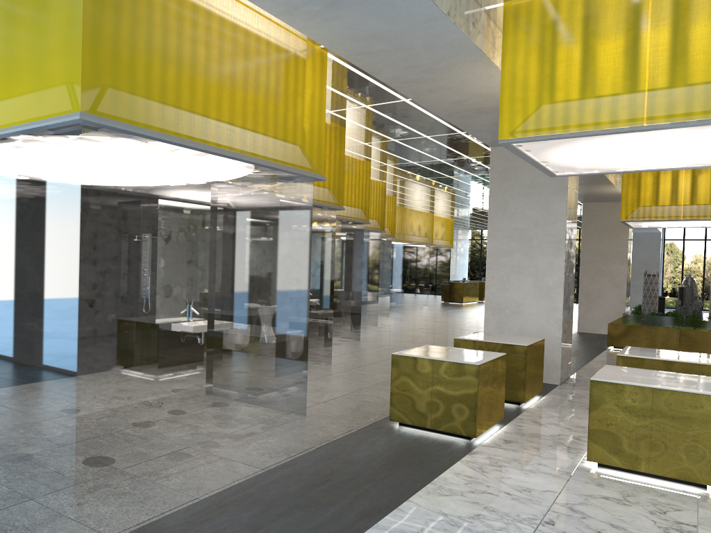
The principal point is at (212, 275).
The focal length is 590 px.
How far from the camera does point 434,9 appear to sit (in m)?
6.57

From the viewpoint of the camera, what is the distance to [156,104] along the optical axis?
6.66 metres

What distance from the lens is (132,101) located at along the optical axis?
638 centimetres

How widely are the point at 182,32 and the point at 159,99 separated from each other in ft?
3.05

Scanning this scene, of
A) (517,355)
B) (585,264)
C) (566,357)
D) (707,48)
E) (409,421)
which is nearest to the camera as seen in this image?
(707,48)

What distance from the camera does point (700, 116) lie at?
20.9 ft

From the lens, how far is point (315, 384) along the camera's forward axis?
12.3m

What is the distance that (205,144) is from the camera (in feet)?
24.0

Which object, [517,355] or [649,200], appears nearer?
[517,355]

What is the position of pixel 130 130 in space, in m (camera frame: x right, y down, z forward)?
(-0.86, -1.55, 6.33)

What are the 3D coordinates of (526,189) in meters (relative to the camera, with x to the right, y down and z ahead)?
(7.16, -1.95, 13.44)

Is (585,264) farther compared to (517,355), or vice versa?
(585,264)

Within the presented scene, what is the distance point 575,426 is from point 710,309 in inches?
574

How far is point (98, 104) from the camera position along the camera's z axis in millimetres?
6034

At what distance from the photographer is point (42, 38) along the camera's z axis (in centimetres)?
626

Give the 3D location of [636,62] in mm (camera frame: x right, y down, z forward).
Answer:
(4829, -2422, 6723)

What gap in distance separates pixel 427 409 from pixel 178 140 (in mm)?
5431

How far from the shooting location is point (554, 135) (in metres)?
7.25

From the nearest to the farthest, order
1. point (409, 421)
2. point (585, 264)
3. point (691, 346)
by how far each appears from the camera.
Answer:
point (409, 421) < point (691, 346) < point (585, 264)

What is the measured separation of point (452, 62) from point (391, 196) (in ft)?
68.8

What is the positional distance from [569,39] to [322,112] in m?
3.47

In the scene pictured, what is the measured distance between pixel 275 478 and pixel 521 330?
30.3ft
